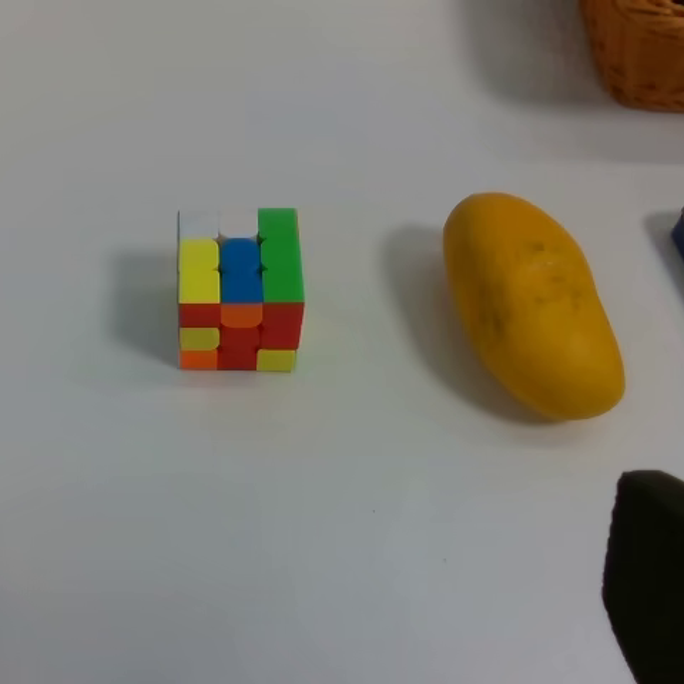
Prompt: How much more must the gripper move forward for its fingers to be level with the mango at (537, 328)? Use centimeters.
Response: 21.0

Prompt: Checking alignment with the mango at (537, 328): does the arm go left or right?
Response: right

